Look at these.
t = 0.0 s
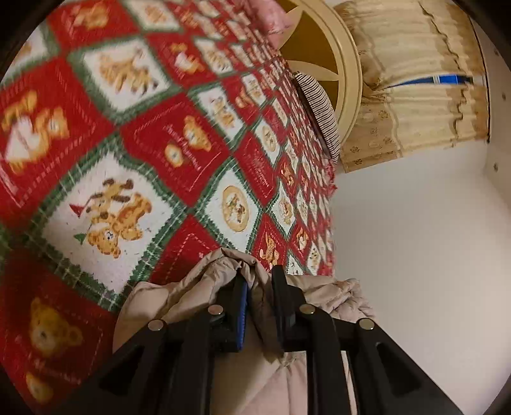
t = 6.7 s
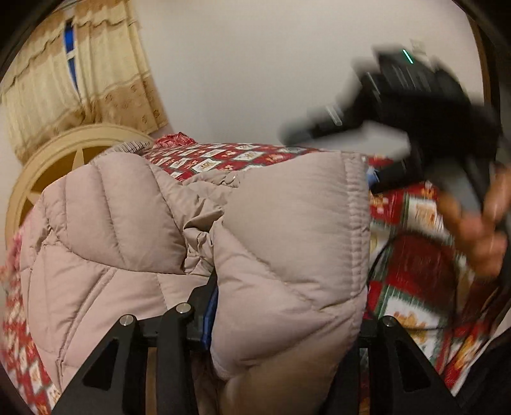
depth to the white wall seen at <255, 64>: 112 centimeters
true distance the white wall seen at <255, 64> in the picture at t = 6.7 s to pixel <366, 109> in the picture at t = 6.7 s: 150 centimeters
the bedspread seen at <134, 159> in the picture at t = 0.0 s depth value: 10 centimeters
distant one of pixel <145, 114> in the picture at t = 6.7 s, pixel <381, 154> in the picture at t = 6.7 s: Pixel <145, 114> in the picture at t = 6.7 s
